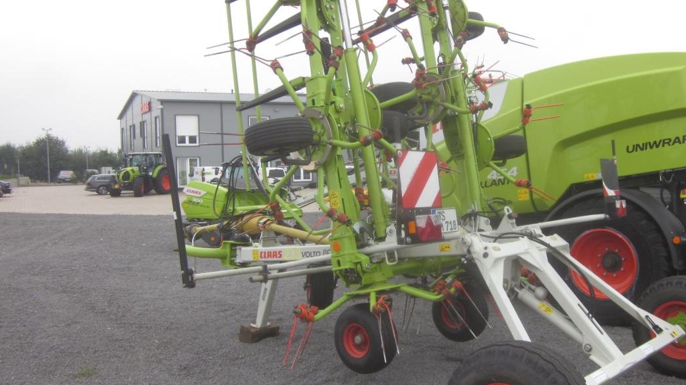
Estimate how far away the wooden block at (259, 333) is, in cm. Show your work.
Endpoints: (238, 334), (279, 333)
Actual size ~ 34.7 cm
Size in the image = sqrt((279 - 238)**2 + (334 - 333)**2) = 41 px
Focal length ~ 620 px
Distance from the camera = focal length * actual size / size in the image = 620 * 34.7 / 41 = 524.7 cm
